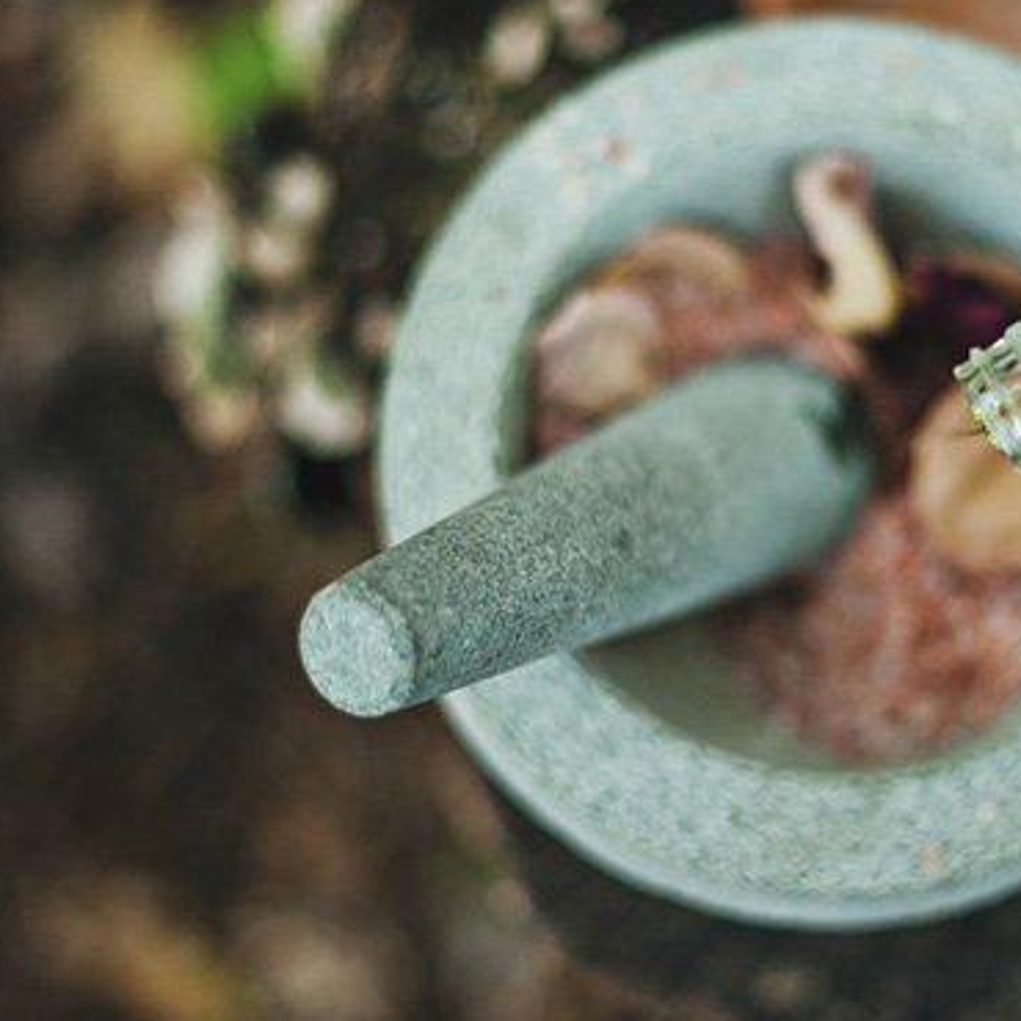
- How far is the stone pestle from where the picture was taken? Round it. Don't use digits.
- Twenty-eight centimetres.
